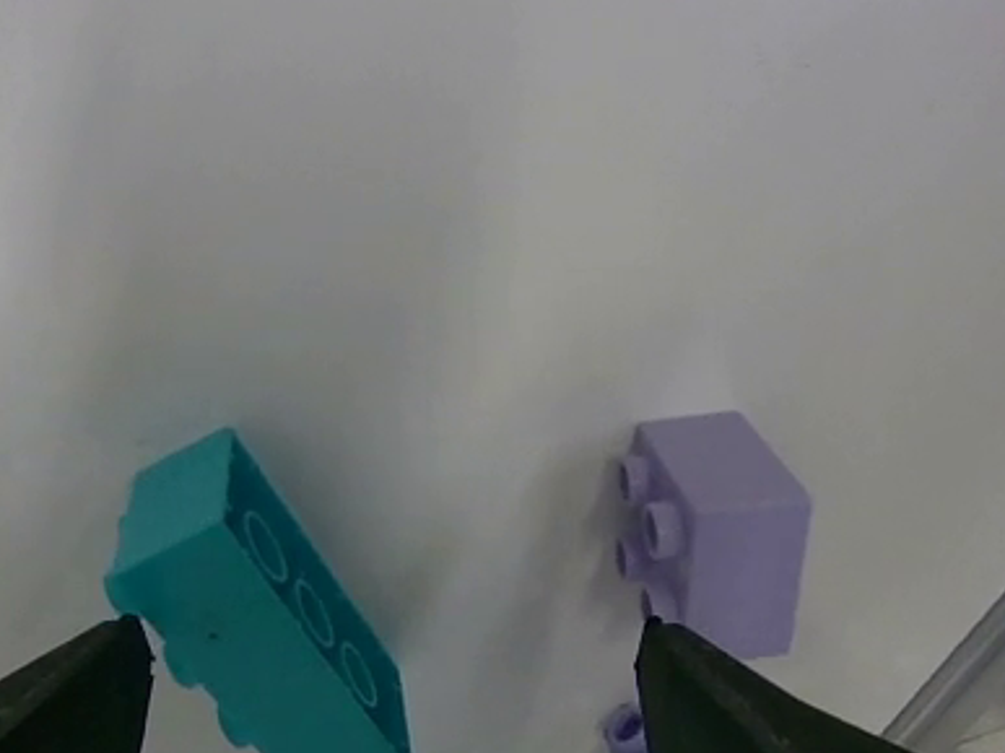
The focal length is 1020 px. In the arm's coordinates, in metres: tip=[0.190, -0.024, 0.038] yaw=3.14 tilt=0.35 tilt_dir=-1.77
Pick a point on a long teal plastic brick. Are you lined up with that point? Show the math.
Long teal plastic brick: pixel (222, 569)
Going straight down, the gripper lands at: (380, 508)
Offset right in the picture ≈ -0.024 m
Offset up in the picture ≈ 0.009 m (as if seen from straight overhead; perspective puts the point's pixel below the landing spot)
Picture right, in the arm's axes = (cos(yaw), sin(yaw)) = (cos(3.14), sin(3.14)) = (-1.000, 0.002)
Picture up, in the arm's axes = (-sin(yaw), cos(yaw)) = (-0.002, -1.000)
Move = offset right · picture right + offset up · picture up = -0.024 · (-1.000, 0.002) + 0.009 · (-0.002, -1.000) = (0.024, -0.009) m
New position = tip + move = (0.190, -0.024) + (0.024, -0.009) = (0.214, -0.033) m
Distance to move = √(0.024² + (-0.009)²) = 0.026 m
Lined up (within 0.02 m)? 0.026 ≥ 0.02, so no
